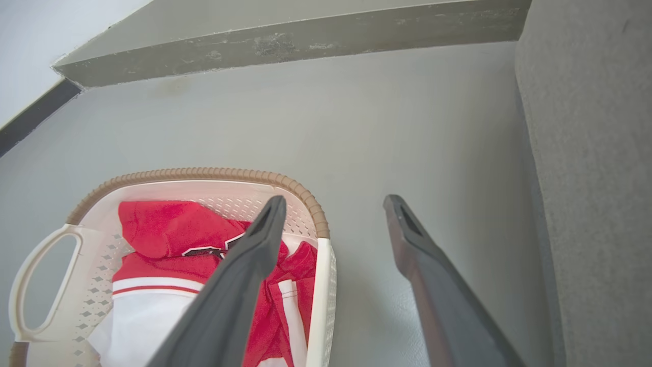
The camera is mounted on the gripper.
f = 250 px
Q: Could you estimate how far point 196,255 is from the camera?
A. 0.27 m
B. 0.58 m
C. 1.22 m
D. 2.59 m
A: A
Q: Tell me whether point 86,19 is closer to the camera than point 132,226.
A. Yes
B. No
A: B
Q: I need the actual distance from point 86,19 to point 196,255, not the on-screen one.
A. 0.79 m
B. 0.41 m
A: A
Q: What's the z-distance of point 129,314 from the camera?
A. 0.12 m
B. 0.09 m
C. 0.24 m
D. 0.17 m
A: C
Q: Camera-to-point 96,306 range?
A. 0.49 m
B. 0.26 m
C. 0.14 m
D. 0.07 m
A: B
